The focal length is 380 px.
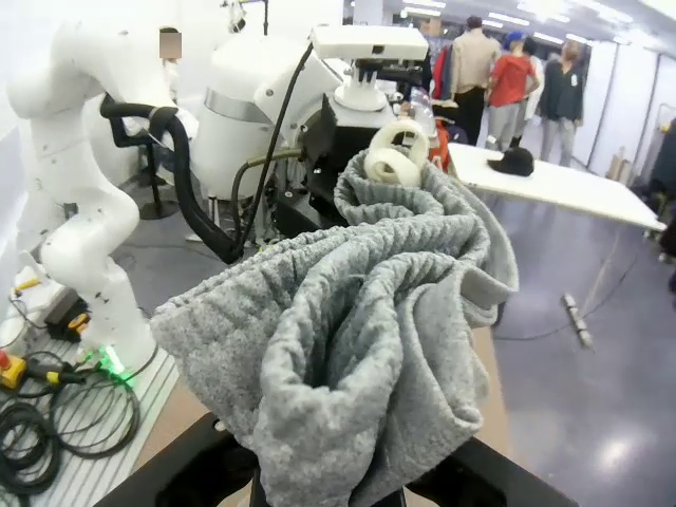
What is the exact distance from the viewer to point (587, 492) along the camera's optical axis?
46.38 inches

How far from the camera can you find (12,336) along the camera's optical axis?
735 millimetres

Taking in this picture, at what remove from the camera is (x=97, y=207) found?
25.03 inches

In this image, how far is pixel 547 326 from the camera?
2.039 meters

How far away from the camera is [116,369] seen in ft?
2.456

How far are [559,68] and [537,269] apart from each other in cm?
236.0

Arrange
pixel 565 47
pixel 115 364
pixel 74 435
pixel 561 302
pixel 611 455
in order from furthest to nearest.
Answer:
1. pixel 565 47
2. pixel 561 302
3. pixel 611 455
4. pixel 115 364
5. pixel 74 435

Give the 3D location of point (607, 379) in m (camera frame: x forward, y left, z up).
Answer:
(1.679, -1.478, -0.616)

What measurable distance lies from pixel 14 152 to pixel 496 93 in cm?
363.4

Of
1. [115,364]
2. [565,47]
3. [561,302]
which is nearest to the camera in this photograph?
[115,364]

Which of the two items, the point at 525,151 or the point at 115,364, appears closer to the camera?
the point at 115,364

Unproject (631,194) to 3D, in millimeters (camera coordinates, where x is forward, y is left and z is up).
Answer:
(1692, -1649, 408)

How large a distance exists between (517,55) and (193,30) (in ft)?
9.740

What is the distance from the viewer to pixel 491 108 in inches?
128.85

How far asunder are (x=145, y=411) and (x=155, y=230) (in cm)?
232.8

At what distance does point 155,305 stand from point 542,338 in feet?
7.331

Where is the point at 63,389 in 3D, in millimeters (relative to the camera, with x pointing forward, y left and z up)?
(701, 638, -284)

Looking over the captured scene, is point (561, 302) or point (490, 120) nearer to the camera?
point (561, 302)

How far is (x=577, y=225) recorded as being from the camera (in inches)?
125.52

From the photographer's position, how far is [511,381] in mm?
1711

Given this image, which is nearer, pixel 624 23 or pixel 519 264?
pixel 519 264

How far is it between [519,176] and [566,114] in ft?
8.450

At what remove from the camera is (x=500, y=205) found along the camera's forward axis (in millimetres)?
3413
